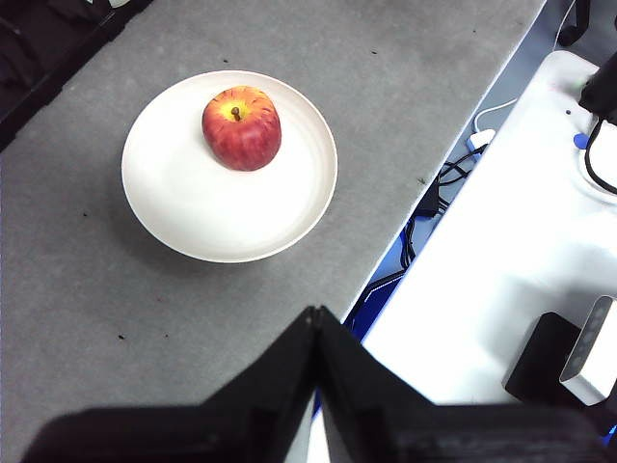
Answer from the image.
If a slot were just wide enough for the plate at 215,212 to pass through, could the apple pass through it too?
yes
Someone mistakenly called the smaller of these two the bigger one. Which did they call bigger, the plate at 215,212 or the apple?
the apple
